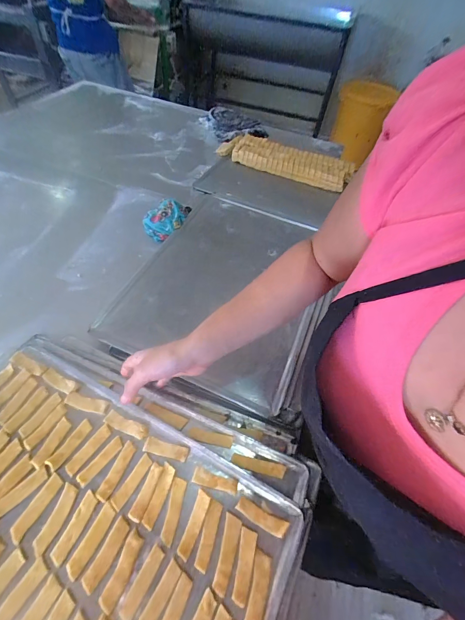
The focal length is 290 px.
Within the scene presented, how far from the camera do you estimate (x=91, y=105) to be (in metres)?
1.00

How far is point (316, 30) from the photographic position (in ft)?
6.86

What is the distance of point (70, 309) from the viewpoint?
0.53m

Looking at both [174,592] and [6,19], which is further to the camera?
[6,19]

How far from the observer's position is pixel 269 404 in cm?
43.7

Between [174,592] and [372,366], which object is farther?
[174,592]

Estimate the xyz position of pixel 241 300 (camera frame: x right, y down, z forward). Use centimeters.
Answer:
(1.0, -1.1, 34.9)

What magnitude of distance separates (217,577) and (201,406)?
0.19 meters

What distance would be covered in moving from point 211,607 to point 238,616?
2.8 cm

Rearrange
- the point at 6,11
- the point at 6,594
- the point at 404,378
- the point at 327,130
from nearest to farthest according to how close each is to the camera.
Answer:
1. the point at 404,378
2. the point at 6,594
3. the point at 6,11
4. the point at 327,130

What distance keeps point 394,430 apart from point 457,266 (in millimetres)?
116

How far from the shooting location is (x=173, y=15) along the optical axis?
1.87 meters

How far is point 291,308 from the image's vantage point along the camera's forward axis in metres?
0.36

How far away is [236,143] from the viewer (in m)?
0.93

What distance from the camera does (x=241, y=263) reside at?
0.60m

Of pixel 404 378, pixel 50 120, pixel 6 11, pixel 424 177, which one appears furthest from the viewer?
pixel 6 11

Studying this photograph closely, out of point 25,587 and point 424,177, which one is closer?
point 424,177

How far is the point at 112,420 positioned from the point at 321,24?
9.307 ft

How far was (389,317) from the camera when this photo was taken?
201 millimetres

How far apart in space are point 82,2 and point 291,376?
1985 mm

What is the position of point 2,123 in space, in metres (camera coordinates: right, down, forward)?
(-0.692, -0.562, 0.858)

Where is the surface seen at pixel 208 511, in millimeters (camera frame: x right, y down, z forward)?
(-28, 230, 340)

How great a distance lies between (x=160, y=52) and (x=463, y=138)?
8.662 feet
